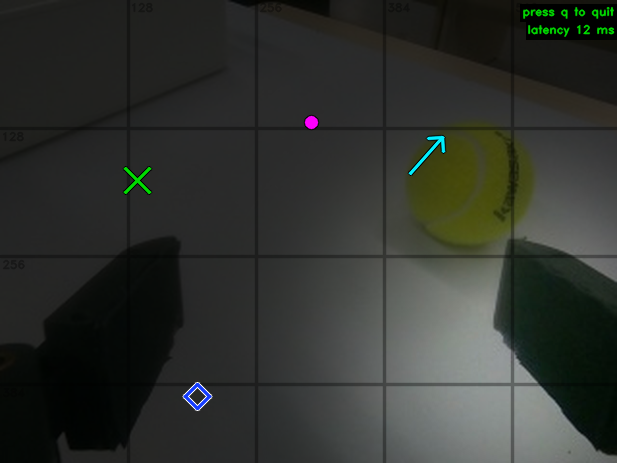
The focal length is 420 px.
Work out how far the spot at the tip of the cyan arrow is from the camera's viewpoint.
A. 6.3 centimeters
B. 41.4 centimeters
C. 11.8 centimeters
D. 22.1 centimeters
D.
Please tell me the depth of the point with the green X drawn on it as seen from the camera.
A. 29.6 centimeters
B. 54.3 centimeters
A.
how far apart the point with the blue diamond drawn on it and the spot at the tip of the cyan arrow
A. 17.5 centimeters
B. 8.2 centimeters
A.
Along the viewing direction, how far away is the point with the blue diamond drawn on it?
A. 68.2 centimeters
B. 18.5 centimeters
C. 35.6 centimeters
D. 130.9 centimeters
B.
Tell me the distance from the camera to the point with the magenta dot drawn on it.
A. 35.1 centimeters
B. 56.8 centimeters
A.
